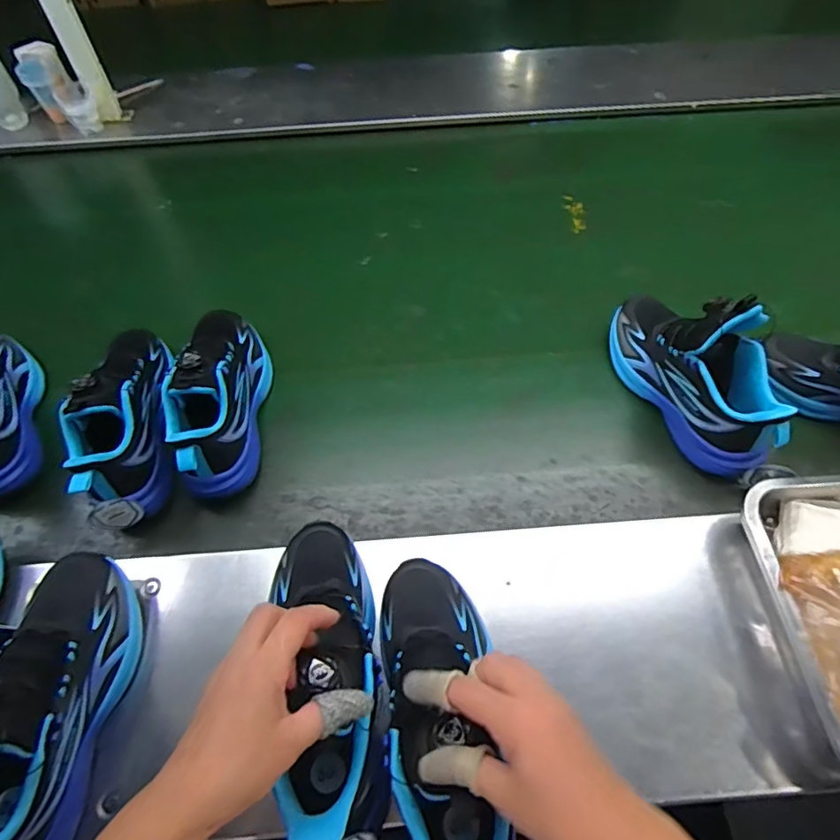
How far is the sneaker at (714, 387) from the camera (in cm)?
60.5
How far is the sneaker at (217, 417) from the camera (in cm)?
60.9
